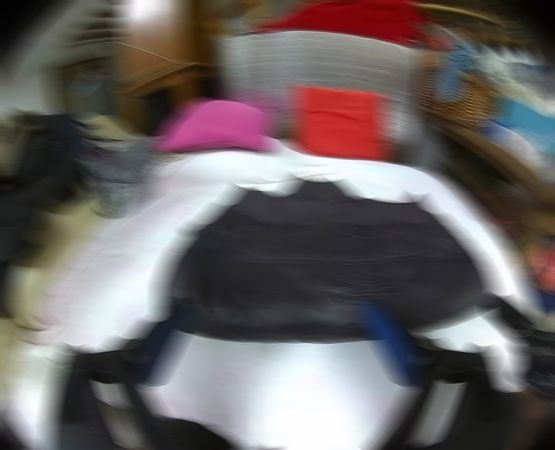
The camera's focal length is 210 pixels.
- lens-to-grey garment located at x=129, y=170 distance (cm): 51.7
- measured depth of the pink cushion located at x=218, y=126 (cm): 58.8
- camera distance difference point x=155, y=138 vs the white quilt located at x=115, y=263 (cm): 28.7
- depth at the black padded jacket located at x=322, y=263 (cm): 26.3
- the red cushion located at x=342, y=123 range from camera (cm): 76.6
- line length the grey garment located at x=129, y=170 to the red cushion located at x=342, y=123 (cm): 81.4
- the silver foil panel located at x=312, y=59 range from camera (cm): 70.5
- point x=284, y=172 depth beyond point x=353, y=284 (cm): 38.3
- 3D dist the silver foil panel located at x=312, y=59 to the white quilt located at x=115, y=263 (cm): 106.9
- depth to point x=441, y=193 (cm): 53.8
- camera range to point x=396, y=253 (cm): 26.5
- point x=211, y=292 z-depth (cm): 24.4
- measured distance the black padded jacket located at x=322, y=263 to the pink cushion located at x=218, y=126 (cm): 55.6
